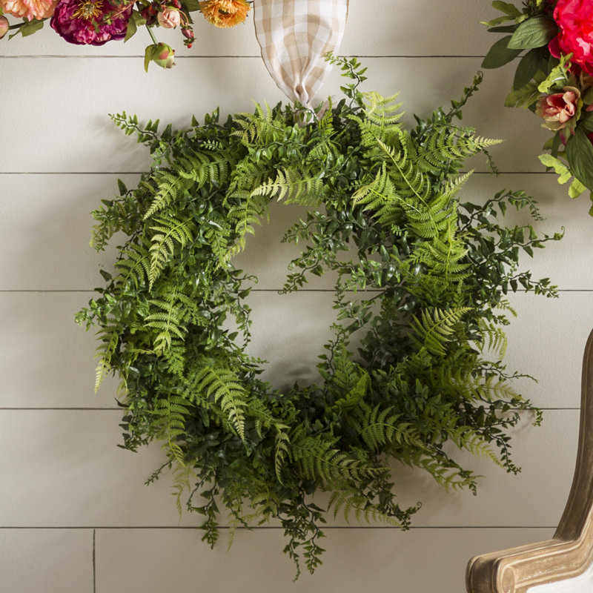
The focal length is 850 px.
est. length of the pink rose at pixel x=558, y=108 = 5.5 centimetres
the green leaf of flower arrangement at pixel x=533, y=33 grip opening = 3.4 centimetres
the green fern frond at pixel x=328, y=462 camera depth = 97.9 centimetres
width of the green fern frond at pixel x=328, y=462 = 5.2 centimetres
